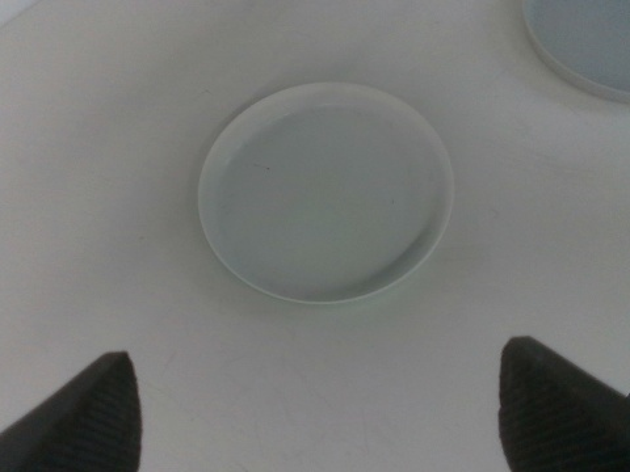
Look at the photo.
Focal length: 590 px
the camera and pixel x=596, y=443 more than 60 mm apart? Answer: Yes.
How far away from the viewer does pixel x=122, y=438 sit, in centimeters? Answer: Around 10.7 cm.
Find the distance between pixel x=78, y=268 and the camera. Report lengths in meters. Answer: Around 0.446 m.
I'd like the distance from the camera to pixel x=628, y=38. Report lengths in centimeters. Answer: Around 50.6 cm.
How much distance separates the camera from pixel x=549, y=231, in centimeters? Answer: Around 43.1 cm.
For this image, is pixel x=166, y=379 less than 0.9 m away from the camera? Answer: Yes.
